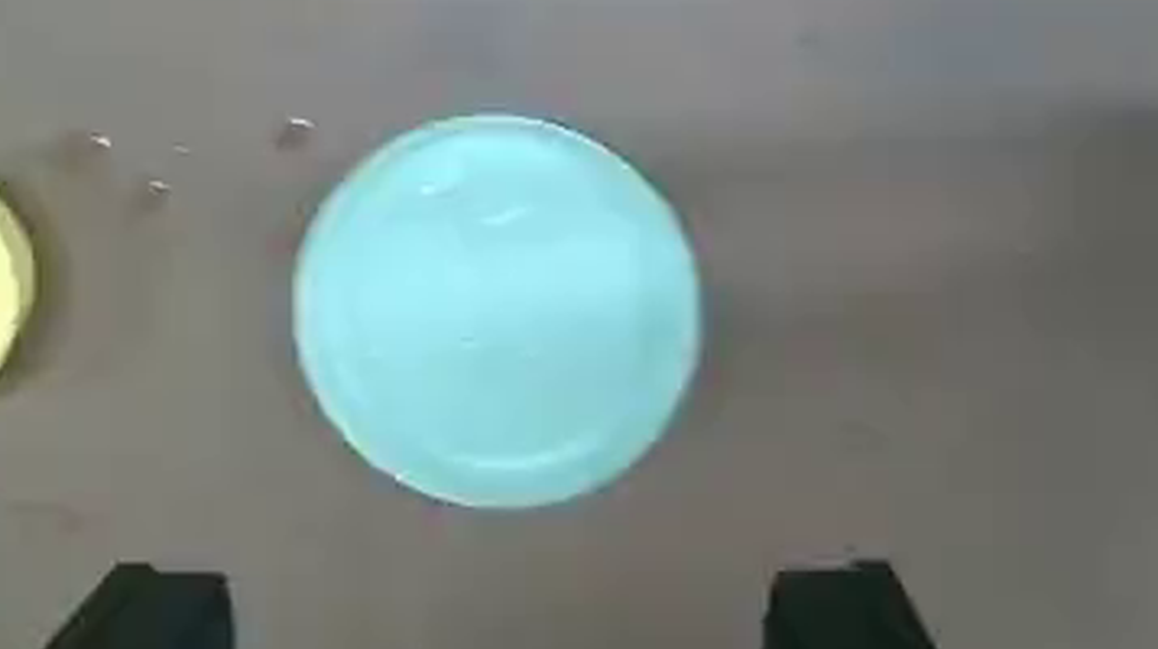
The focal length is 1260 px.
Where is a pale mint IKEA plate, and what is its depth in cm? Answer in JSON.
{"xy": [494, 270], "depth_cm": 58.6}
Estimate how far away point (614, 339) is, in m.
0.59
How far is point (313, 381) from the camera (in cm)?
58.0
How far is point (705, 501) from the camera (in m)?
0.60
